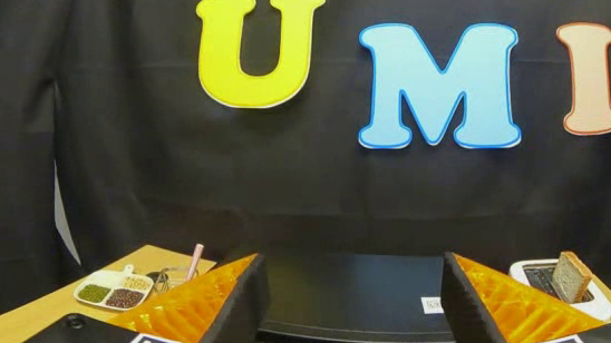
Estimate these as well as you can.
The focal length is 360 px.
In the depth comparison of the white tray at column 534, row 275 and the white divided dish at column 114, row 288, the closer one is the white tray.
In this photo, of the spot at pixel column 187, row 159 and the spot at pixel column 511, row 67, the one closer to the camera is the spot at pixel column 511, row 67.
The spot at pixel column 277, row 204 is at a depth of 76 cm.
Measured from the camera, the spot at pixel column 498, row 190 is 66 cm away.
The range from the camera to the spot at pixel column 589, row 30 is 54 cm.
